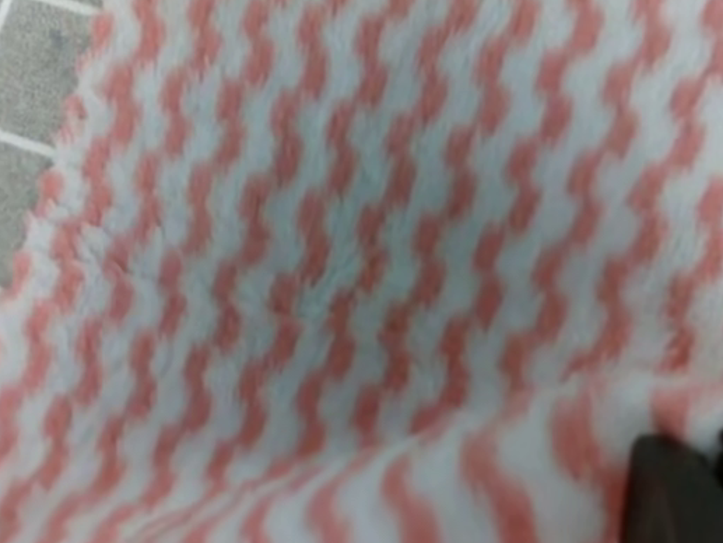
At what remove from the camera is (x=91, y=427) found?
0.197 metres

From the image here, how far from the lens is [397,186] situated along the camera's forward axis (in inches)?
7.99

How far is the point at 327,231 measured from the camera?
0.670 ft

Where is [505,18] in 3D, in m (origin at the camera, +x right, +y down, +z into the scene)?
(0.034, -0.059, 0.204)

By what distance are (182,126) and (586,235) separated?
101mm

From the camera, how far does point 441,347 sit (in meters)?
0.195

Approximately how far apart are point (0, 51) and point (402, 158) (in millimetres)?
111

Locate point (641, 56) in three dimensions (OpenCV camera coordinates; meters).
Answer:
(0.064, -0.049, 0.199)

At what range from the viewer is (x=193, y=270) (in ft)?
0.682

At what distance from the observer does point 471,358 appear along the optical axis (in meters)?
0.193

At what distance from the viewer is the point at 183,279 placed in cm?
20.8

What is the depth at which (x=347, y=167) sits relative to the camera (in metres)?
0.206

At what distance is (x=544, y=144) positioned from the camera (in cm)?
19.9

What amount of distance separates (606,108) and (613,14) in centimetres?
2.2

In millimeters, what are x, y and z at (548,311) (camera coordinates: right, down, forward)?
(42, 9, 192)

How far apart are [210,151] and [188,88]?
0.056 feet

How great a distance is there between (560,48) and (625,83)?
1.7 centimetres

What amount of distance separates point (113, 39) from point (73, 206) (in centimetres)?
4.3
